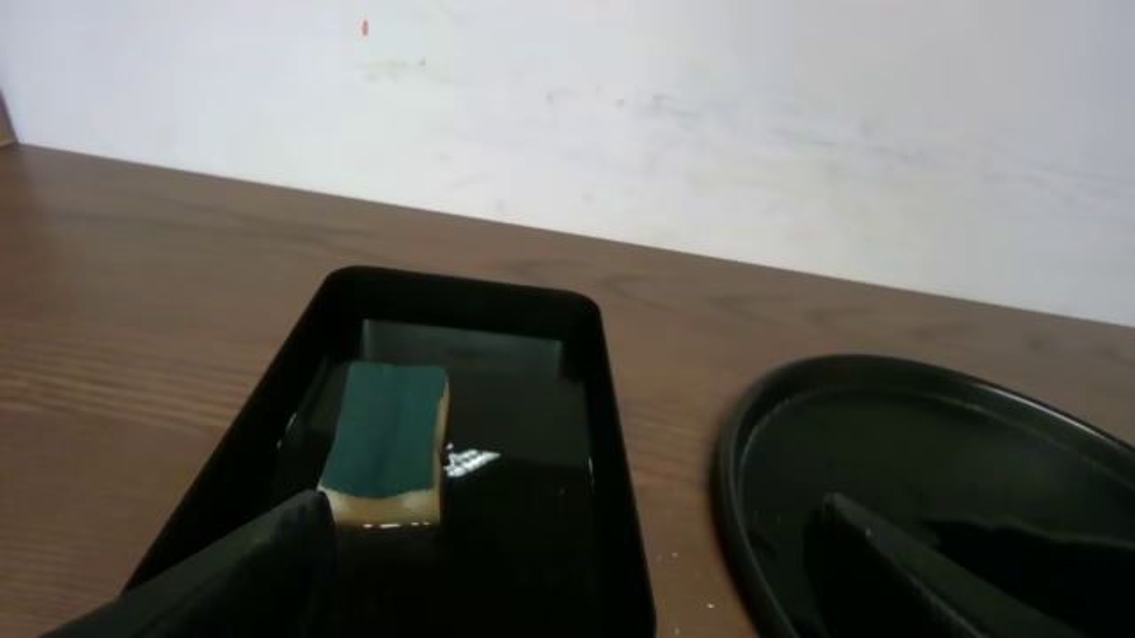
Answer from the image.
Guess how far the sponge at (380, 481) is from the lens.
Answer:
27.5 centimeters
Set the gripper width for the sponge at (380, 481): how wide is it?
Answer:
5.3 centimeters
